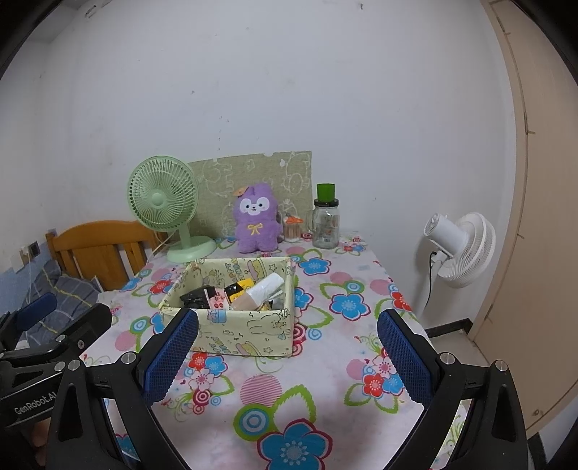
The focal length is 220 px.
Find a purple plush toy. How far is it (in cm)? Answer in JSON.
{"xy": [257, 230], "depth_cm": 63.7}
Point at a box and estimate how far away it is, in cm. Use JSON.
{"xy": [225, 332], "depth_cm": 28.7}
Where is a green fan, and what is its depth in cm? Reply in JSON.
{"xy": [161, 191], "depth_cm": 49.1}
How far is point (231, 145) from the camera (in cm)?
65.9
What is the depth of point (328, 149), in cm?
66.9
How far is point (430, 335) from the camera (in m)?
1.07
